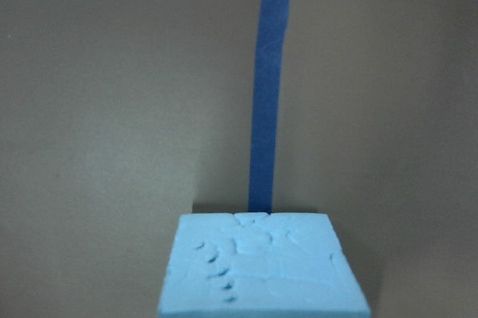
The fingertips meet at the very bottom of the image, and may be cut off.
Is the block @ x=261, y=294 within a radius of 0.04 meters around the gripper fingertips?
No

